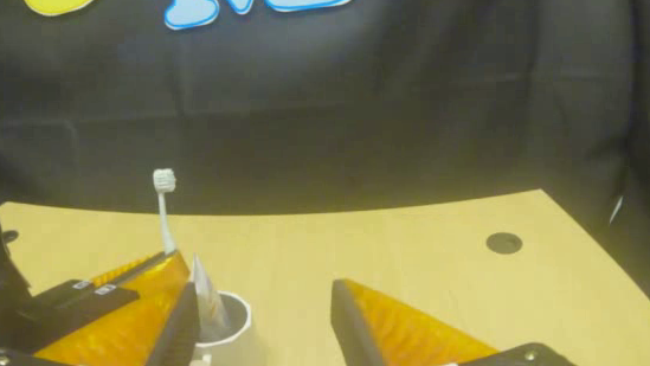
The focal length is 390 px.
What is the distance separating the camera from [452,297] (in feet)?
1.33

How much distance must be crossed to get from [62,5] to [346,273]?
0.81 metres

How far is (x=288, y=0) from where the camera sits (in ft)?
1.81

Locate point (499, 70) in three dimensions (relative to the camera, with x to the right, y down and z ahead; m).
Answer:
(0.310, -0.205, 0.588)

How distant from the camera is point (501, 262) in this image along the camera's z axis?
0.45 metres

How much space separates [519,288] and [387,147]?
35.7cm

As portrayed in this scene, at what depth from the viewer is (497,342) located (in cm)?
33.0

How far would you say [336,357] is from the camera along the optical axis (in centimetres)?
34.8

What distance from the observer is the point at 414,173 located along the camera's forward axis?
26.42 inches

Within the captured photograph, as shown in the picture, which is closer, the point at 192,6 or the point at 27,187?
the point at 192,6

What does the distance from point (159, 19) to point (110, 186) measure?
16.16 inches

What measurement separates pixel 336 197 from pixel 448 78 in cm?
30.6

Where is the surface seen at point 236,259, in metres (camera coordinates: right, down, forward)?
(-0.119, 0.125, 0.513)

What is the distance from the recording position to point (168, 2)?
1.915 ft

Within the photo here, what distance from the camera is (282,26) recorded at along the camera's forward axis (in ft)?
1.88

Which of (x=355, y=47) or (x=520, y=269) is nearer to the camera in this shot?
(x=520, y=269)

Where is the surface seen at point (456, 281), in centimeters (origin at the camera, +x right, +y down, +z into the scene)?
(16.1, 13.9, 43.2)

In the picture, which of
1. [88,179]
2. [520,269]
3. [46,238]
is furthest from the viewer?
[88,179]

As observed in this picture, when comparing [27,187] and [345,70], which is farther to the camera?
[27,187]

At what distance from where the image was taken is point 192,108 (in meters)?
0.65

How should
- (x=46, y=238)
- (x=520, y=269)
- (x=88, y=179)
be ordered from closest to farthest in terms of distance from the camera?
(x=520, y=269) → (x=46, y=238) → (x=88, y=179)

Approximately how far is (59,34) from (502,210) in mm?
931

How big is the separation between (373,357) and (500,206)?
1.778 feet
